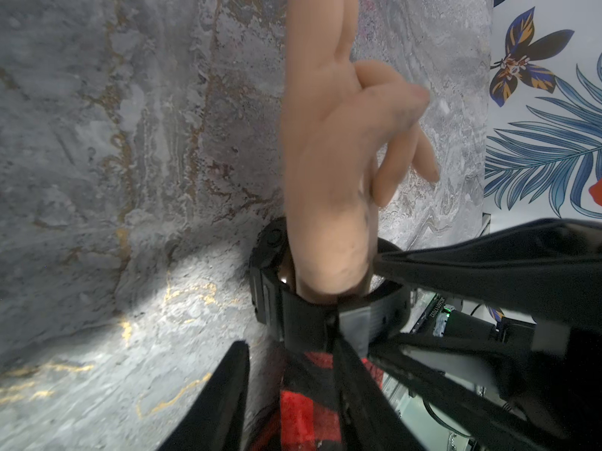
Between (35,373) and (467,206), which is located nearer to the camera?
(35,373)

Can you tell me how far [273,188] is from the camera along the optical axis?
0.148 meters

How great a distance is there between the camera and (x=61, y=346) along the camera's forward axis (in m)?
0.092

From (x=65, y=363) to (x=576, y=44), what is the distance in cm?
66.8

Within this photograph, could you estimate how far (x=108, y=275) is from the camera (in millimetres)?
99

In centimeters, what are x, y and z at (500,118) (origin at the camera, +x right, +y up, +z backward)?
(37.7, 19.1, -48.2)

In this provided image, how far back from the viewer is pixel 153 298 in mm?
112

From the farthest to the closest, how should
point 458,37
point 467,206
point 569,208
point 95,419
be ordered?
point 569,208 → point 467,206 → point 458,37 → point 95,419

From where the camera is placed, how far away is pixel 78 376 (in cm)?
9.8

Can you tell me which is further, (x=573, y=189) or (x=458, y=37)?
(x=573, y=189)

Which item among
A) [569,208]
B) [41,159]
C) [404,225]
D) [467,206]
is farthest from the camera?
[569,208]

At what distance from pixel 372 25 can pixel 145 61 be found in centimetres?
17.1

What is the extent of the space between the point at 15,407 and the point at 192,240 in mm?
78

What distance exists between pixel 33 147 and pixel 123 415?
10.7 cm

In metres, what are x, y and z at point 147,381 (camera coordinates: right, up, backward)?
(-0.070, -0.067, -0.116)

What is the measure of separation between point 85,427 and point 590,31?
26.84 inches

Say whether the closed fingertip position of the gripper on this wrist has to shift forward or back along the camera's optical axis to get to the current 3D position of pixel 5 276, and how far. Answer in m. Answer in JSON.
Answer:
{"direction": "back", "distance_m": 0.018}

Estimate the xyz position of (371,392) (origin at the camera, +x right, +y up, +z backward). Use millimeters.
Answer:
(19, -42, -70)

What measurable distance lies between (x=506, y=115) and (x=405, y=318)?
527 millimetres

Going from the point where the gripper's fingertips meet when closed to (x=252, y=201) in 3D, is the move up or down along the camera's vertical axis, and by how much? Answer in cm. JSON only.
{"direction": "up", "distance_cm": 5.9}

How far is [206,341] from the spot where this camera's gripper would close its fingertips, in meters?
0.060

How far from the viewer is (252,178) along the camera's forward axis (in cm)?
13.7

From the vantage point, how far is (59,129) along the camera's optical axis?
0.268 feet

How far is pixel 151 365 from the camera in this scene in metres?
0.116

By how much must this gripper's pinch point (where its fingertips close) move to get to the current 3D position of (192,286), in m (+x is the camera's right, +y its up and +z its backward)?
(-0.050, 0.019, -0.026)

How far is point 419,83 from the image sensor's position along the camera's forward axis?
0.253m

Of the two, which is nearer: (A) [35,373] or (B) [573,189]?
(A) [35,373]
